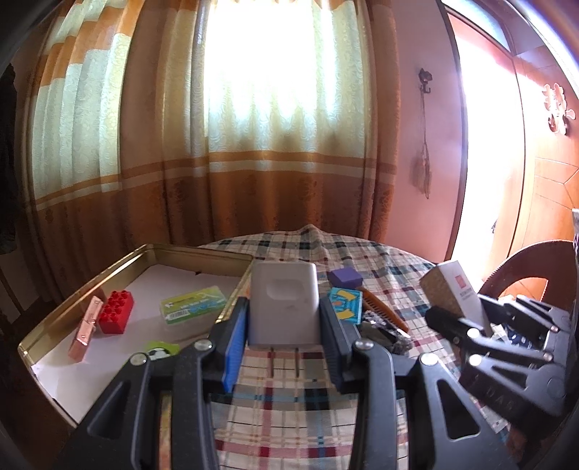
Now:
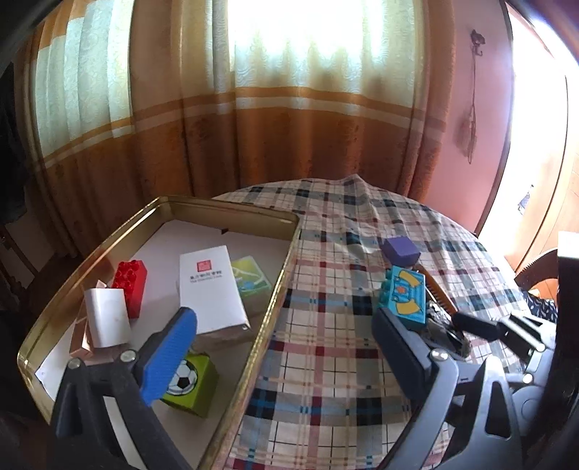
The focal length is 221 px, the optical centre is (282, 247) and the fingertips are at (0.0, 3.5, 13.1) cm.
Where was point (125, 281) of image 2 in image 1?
[115, 305]
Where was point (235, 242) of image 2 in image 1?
[206, 280]
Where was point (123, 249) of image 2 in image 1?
[115, 283]
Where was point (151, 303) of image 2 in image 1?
[136, 323]
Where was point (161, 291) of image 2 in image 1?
[145, 315]
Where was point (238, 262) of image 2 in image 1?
[206, 289]
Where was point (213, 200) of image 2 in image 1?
[190, 248]
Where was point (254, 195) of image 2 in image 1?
[223, 247]
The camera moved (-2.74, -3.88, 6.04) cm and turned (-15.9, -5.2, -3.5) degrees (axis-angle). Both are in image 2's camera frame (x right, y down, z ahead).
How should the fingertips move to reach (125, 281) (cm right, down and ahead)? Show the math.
Same point in image 1: (115, 305)
Lens distortion: too large to triangulate
Depth ≈ 17.7 cm
Right of the camera ≈ -15.6 cm
Down from the camera ≈ 3.4 cm
Offset = (right, down, depth) − fingertips = (-15.6, 3.4, 17.7) − (0.0, 3.5, 13.1) = (-15.6, -0.1, 4.6) cm
Between the fingers? no
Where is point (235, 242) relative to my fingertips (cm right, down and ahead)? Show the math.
Same point in image 1: (206, 280)
Lens distortion: too large to triangulate
Depth ≈ 26.0 cm
Right of the camera = (x − centre x) × depth / focal length = (235 − 282) × 26.0 / 221 = -5.5 cm
Down from the camera = (y − centre y) × depth / focal length = (242 − 247) × 26.0 / 221 = -0.6 cm
Offset = (right, down, depth) − fingertips = (-5.5, -0.6, 26.0) − (0.0, 3.5, 13.1) = (-5.5, -4.1, 12.9) cm
Between the fingers? no
